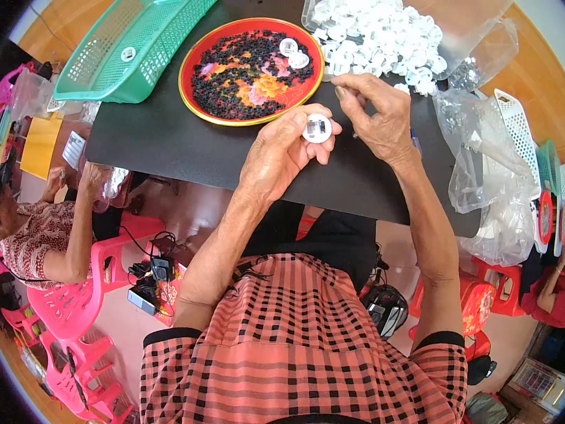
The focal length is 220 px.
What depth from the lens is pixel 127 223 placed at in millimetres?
982

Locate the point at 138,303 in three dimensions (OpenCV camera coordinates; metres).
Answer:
(-0.557, 0.351, 0.648)

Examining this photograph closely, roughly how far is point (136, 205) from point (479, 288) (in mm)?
1839

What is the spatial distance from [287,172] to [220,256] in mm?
142

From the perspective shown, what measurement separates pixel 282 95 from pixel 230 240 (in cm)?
21.8

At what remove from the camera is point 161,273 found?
2.078 feet

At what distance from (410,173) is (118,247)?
1.026 meters

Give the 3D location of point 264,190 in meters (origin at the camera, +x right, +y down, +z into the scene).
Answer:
(-0.020, -0.023, 0.241)

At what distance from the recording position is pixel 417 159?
0.233 metres

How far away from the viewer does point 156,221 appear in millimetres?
1075

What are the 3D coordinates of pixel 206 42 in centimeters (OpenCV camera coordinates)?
(-13.7, -28.7, 27.3)

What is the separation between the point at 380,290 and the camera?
71.4cm

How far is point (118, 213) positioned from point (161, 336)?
28.31 inches

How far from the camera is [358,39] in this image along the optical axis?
10.74 inches

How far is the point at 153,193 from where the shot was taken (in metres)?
1.061

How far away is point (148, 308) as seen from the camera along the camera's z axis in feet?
2.127

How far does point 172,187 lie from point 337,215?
884 mm

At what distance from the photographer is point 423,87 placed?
0.916 ft
